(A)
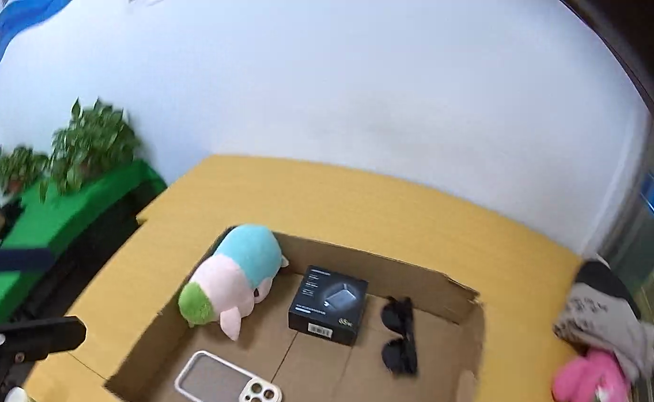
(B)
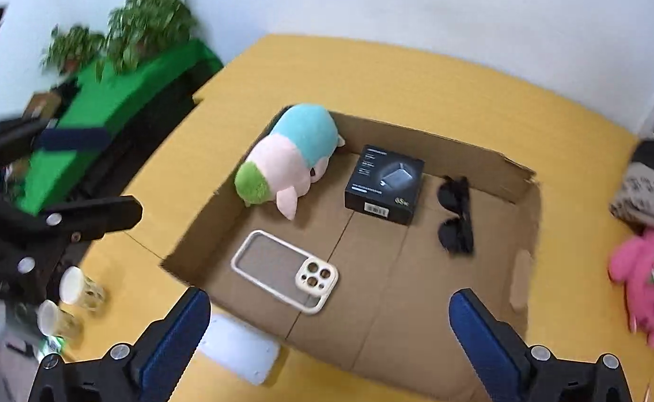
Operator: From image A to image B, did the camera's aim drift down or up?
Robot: down
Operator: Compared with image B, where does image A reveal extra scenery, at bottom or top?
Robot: top
